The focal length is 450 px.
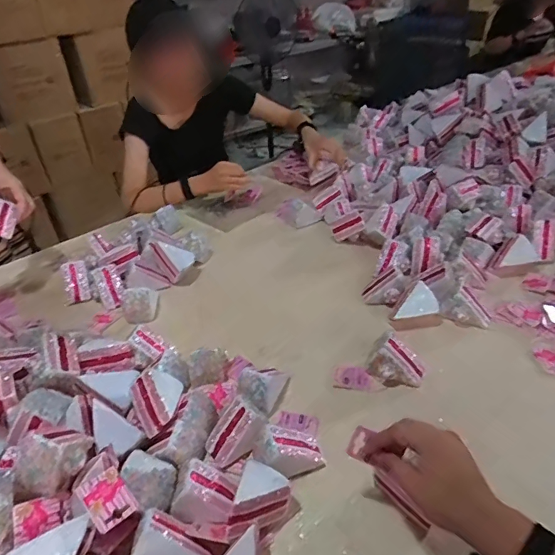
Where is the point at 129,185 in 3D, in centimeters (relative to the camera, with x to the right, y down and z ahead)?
(-43.8, -27.3, 131.7)

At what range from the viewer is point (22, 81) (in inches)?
74.25

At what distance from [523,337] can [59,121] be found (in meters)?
2.071

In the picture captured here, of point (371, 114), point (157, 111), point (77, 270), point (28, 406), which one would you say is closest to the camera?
point (28, 406)

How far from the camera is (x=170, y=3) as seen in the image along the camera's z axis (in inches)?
45.81

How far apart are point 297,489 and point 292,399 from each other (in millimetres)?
234

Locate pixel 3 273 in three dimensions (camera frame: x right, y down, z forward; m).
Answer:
(-0.682, -0.010, 1.109)

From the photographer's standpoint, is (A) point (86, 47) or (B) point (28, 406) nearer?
(B) point (28, 406)

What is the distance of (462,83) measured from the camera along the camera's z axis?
143.8 centimetres

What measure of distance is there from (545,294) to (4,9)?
6.909ft

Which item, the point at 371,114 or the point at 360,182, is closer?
the point at 360,182

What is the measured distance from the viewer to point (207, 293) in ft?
2.961

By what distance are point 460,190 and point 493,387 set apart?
0.540 metres

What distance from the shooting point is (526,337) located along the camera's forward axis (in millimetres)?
787

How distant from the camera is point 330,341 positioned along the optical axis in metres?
0.826

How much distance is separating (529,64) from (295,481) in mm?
2016

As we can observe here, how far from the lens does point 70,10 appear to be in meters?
1.896

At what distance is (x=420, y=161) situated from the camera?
1.282 meters

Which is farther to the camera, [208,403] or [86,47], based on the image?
[86,47]

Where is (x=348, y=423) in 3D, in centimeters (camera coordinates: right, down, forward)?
(12.1, 24.8, 75.9)

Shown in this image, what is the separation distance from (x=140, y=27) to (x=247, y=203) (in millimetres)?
545

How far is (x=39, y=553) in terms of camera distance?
1.458 feet

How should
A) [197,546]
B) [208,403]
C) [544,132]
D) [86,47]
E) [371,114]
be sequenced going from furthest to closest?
[86,47]
[371,114]
[544,132]
[208,403]
[197,546]
